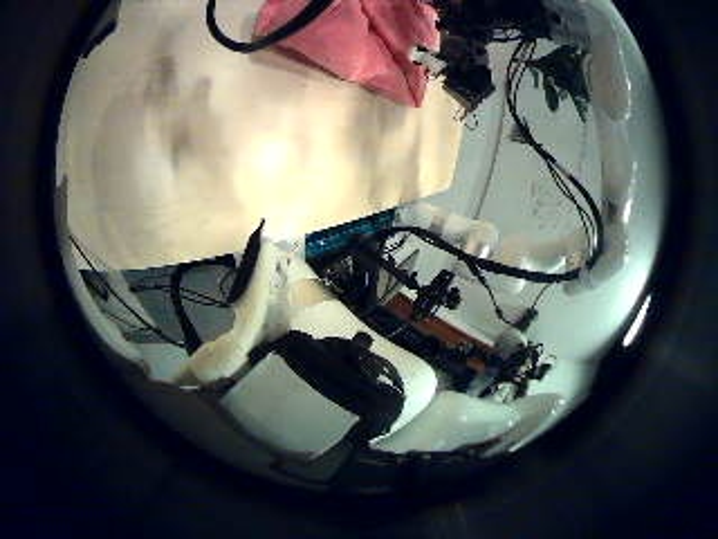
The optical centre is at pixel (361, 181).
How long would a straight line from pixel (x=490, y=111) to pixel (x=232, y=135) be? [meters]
approx. 1.368 m
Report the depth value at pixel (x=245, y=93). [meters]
approx. 0.153 m
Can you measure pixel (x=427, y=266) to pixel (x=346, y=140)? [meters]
approx. 1.554 m
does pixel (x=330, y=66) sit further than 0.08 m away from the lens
yep
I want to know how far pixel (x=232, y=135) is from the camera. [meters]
approx. 0.158 m
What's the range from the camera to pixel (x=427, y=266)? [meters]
approx. 1.414 m
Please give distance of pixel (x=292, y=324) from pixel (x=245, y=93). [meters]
approx. 0.258 m
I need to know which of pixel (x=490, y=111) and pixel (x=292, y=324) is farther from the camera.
pixel (x=490, y=111)
